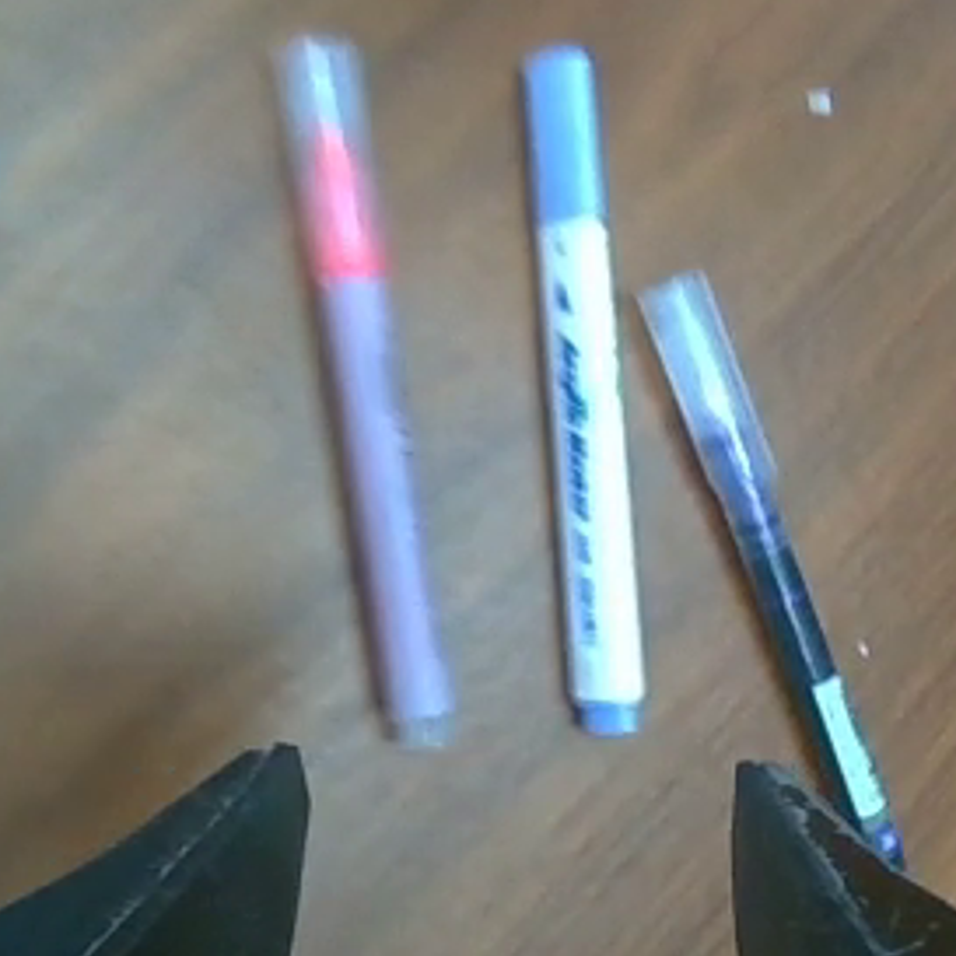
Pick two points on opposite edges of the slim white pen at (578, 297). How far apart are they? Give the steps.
Actual size ≈ 12.3 cm
Endpoints: (560, 46), (610, 734)
Apparent size = √((610 − 560)² + (734 − 46)²) = 690 px
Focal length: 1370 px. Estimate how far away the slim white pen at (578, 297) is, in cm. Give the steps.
Depth = focal length × actual size ÷ apparent size = 1370 × 12.3 ÷ 690 = 24.4 cm
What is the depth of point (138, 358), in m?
0.221
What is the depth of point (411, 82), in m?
0.239
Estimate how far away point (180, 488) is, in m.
0.225
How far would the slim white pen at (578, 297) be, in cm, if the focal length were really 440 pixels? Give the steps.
Depth = focal length × actual size ÷ apparent size = 440 × 12.3 ÷ 690 = 7.8 cm
